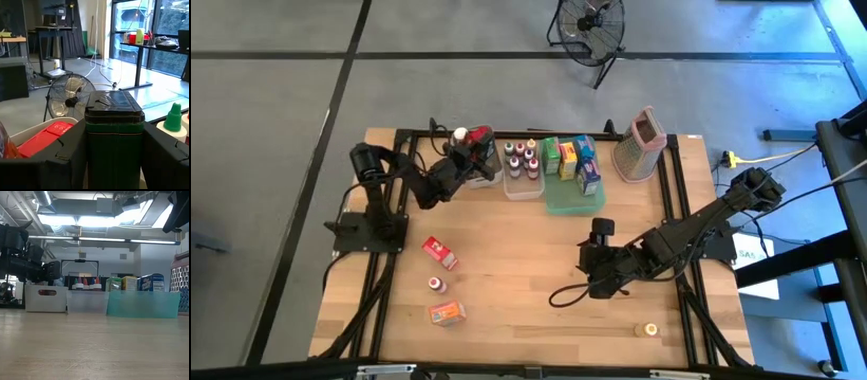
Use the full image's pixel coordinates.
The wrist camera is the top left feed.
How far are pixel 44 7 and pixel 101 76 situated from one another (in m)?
1.609

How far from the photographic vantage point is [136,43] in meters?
2.382

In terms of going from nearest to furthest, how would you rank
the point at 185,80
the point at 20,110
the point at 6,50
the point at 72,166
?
the point at 72,166 < the point at 20,110 < the point at 6,50 < the point at 185,80

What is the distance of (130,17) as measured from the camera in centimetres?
428.3

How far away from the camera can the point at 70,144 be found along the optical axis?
70 millimetres

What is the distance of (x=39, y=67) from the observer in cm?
322.4

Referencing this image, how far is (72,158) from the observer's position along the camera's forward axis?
0.205ft

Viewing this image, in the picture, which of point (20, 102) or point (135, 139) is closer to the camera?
point (135, 139)

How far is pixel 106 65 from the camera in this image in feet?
14.796

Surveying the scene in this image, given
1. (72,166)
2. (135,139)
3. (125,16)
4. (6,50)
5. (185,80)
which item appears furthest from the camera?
(125,16)

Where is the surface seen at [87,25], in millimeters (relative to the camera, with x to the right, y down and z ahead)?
(-214, -2080, 5170)

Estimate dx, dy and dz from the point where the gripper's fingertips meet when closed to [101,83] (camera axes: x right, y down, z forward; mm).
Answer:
(110, -216, 3010)

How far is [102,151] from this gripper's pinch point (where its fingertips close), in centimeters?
2.5

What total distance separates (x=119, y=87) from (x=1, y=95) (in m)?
1.818

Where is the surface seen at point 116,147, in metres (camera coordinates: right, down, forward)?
(0.011, 0.027, 0.086)

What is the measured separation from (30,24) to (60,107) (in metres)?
2.821

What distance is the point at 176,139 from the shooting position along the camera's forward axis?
0.074 m

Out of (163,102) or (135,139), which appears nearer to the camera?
(135,139)

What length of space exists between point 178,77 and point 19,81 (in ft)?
10.113

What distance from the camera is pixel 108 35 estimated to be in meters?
4.870

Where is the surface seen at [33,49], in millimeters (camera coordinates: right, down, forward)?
(-1385, -1025, 3890)

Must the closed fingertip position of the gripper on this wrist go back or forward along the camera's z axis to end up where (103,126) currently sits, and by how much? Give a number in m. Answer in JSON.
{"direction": "back", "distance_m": 0.025}

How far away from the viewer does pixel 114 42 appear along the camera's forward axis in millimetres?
4858

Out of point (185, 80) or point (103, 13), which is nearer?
point (185, 80)

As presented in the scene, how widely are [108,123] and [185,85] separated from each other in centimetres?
354.5

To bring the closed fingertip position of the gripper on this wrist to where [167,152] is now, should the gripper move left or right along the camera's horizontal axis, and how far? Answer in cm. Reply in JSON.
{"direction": "right", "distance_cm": 1.7}

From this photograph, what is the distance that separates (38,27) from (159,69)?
2694 mm
